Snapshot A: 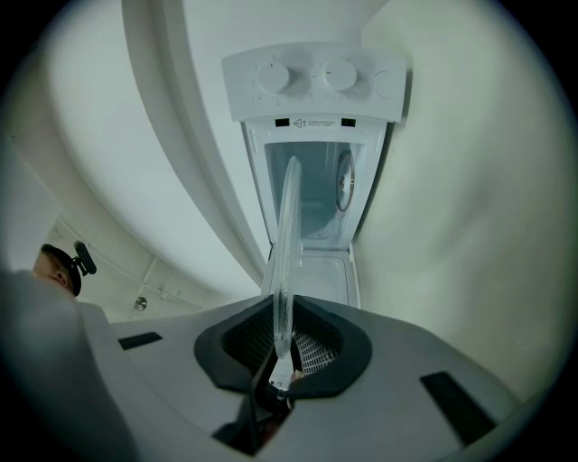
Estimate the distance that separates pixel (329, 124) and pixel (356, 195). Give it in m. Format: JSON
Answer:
{"answer_m": 0.152}
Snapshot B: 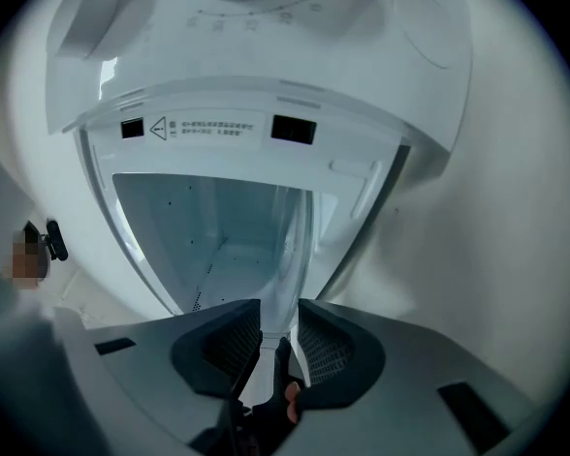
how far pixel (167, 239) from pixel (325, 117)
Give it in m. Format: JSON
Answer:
{"answer_m": 0.237}
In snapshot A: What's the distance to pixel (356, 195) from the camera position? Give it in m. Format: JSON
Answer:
{"answer_m": 0.270}
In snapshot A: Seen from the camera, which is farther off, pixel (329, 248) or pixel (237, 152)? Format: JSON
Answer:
{"answer": "pixel (237, 152)"}
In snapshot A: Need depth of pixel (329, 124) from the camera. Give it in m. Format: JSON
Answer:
{"answer_m": 0.179}
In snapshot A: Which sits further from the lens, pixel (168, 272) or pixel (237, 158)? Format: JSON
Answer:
{"answer": "pixel (168, 272)"}
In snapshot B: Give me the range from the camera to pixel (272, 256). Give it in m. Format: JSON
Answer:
{"answer_m": 0.421}
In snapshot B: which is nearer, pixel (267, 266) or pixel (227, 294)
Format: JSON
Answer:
{"answer": "pixel (227, 294)"}
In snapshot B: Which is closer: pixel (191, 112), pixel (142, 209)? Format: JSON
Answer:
{"answer": "pixel (191, 112)"}
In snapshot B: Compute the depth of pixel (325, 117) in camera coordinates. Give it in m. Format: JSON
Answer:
{"answer_m": 0.062}
